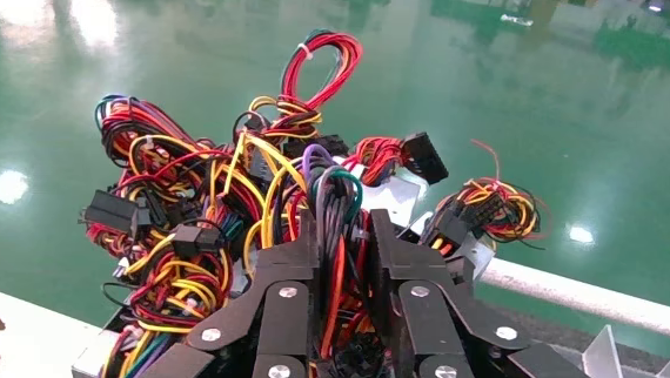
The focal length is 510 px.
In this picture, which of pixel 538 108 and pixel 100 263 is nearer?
pixel 100 263

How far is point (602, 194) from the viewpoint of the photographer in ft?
7.775

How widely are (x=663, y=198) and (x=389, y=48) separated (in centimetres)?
173.4

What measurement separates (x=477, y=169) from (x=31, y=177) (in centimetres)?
188.5

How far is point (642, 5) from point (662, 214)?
10.178ft

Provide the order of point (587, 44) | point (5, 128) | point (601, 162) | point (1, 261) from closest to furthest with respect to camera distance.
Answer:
point (1, 261), point (5, 128), point (601, 162), point (587, 44)

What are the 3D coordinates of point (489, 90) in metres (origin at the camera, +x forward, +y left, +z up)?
(3.024, -0.882, 0.560)

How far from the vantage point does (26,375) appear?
528mm

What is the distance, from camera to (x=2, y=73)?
249.4 centimetres

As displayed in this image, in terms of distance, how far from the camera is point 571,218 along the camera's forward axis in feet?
7.212

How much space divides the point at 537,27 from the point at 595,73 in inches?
28.23

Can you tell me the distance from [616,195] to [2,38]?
128.07 inches

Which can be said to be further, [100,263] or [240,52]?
[240,52]

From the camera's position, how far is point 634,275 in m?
1.973

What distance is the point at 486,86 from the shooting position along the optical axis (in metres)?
3.072

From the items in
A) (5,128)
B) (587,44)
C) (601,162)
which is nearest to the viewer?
(5,128)

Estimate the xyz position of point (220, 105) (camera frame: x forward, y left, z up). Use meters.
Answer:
(2.524, 0.566, 0.411)

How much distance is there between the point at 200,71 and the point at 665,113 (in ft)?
8.739

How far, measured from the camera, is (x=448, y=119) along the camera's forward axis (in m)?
2.708

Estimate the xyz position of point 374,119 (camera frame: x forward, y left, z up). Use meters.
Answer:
(2.614, -0.193, 0.348)

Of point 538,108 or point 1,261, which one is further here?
point 538,108

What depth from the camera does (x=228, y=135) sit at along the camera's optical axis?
2.328 meters

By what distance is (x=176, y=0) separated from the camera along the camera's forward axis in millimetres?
3499
